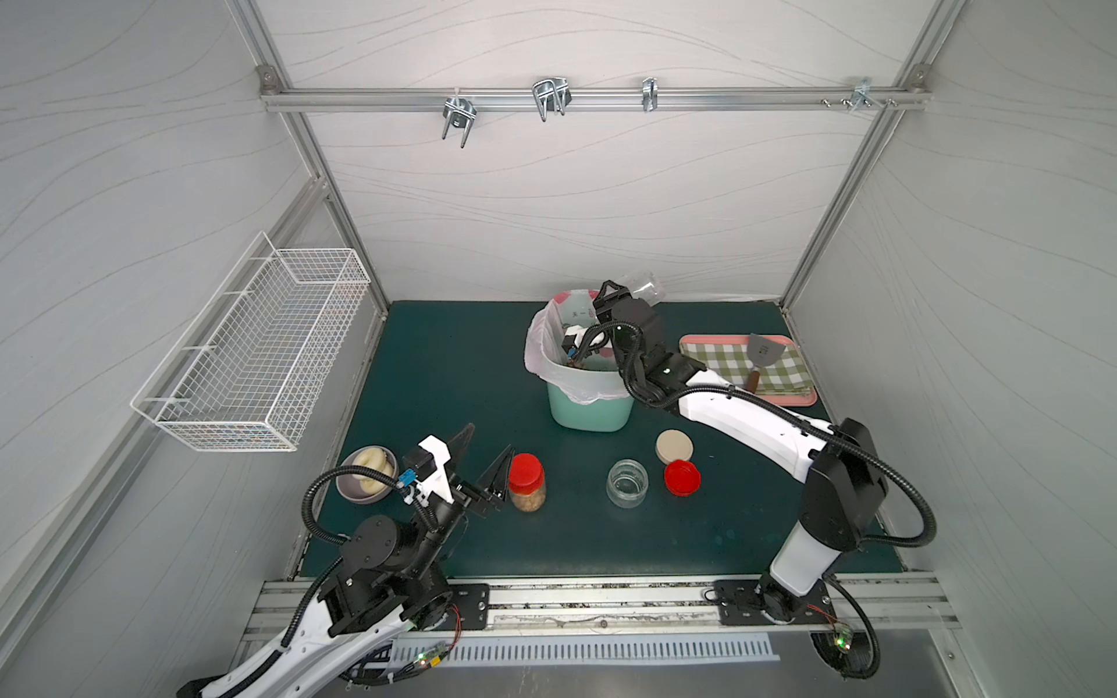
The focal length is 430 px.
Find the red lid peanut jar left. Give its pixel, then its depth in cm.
(526, 482), 77.3 cm
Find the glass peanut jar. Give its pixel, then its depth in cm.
(628, 480), 90.4 cm
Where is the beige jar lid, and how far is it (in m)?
(673, 444), 0.942 m
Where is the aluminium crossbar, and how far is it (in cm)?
(816, 99), 81.3 cm
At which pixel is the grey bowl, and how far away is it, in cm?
(351, 488), 85.4 cm
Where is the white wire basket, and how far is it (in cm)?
(260, 364), 70.2 cm
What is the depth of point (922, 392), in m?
0.802
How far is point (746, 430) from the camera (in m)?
0.523
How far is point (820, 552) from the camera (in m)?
0.540
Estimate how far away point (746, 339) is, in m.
1.152
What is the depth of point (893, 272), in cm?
88.2
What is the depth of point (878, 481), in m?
0.489
